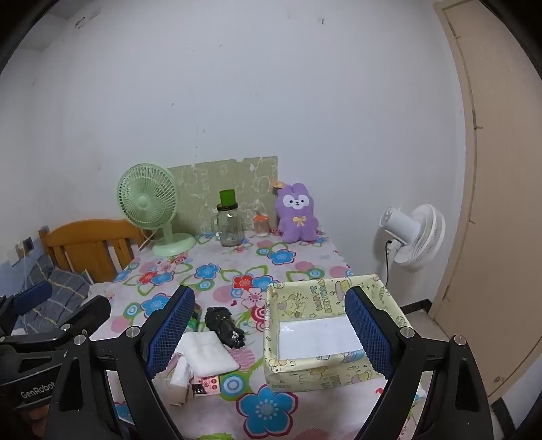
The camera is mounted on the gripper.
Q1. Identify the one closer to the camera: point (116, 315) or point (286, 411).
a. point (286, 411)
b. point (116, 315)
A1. a

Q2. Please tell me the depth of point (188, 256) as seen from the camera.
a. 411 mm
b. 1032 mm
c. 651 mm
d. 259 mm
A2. c

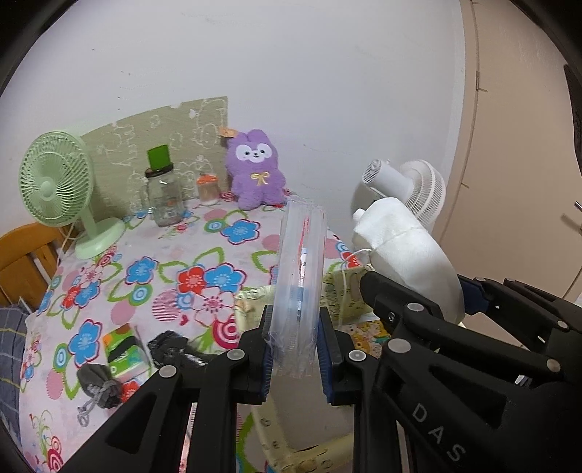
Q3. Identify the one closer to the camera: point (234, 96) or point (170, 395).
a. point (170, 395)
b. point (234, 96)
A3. a

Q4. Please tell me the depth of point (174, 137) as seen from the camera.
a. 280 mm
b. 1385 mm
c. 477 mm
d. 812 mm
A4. c

